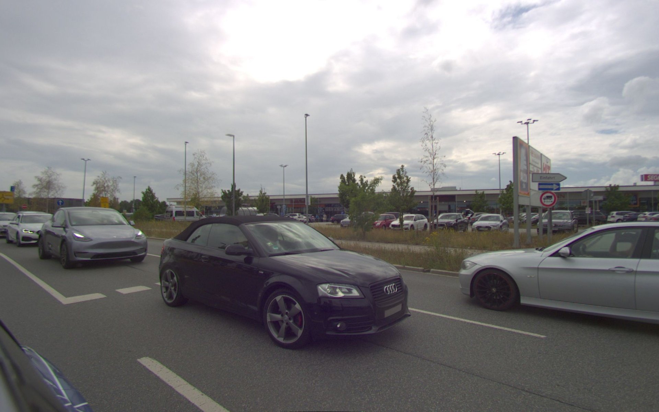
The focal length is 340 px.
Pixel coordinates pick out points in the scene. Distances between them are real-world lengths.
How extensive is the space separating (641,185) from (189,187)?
73.3 m

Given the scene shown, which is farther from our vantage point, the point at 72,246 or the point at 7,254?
the point at 7,254

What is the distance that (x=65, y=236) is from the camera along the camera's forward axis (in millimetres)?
8708

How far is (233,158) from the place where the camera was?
25.7 m

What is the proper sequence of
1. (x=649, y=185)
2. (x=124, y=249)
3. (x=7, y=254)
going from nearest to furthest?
1. (x=124, y=249)
2. (x=7, y=254)
3. (x=649, y=185)

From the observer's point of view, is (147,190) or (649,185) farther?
(649,185)

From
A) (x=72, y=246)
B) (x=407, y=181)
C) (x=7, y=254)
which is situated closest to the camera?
(x=72, y=246)

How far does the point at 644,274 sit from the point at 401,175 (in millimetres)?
20819

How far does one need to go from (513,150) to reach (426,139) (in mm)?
4424

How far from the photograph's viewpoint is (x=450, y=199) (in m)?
73.9

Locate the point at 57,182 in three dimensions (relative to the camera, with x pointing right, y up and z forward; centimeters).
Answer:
(-3891, 313, 4999)

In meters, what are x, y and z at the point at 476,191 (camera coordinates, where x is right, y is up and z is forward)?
(29.83, 2.58, 67.17)

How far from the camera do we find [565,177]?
12.7 metres

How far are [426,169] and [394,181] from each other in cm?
740

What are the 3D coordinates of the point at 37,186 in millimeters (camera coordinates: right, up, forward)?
(-40660, 2581, 48503)

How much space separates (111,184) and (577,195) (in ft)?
260

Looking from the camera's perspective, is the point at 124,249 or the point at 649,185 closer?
the point at 124,249

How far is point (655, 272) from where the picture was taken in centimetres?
415

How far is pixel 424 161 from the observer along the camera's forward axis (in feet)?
58.5

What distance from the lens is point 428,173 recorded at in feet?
56.8

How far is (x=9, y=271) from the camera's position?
8.73 m

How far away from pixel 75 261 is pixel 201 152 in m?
25.1

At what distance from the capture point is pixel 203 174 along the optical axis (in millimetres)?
31906
